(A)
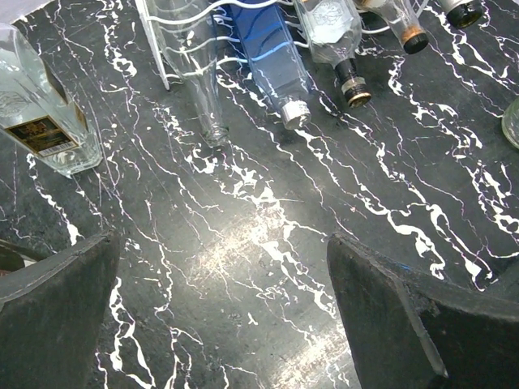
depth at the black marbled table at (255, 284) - 41.5 cm
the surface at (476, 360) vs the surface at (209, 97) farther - the surface at (209, 97)
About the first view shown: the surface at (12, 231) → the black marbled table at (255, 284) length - 31.3 cm
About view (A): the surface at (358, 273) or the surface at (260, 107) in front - the surface at (358, 273)
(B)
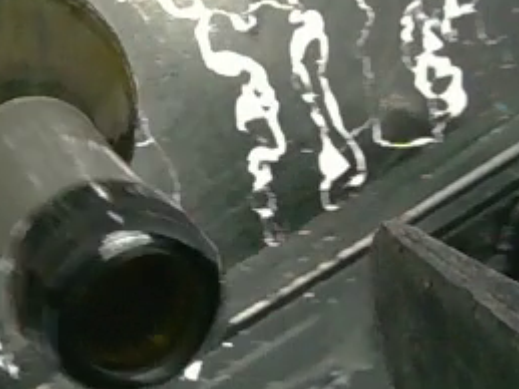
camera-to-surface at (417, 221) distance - 52.3 cm
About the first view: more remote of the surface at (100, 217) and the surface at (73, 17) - the surface at (73, 17)
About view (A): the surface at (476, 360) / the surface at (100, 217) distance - 43.4 cm
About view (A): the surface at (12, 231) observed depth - 41.5 cm
